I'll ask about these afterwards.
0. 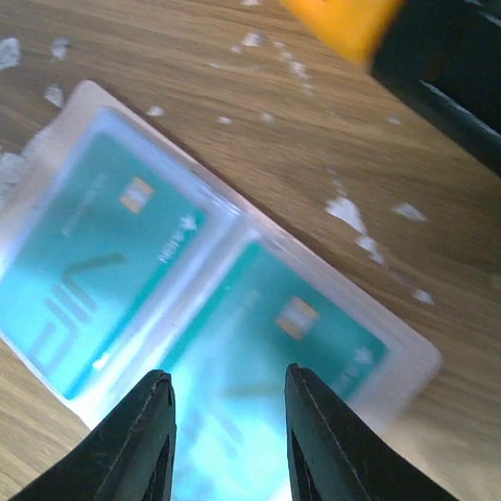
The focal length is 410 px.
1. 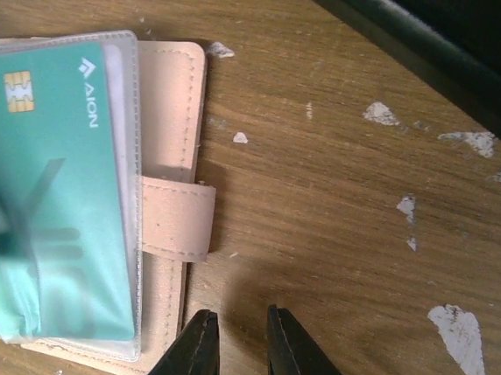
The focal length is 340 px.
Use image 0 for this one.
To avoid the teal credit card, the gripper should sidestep right.
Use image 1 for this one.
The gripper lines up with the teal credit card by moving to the left.
